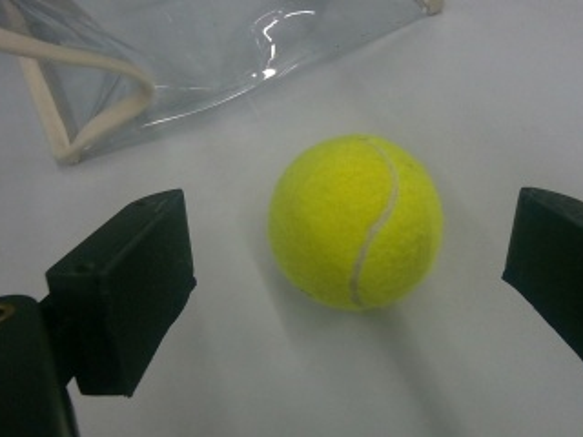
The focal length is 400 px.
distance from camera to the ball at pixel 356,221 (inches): 5
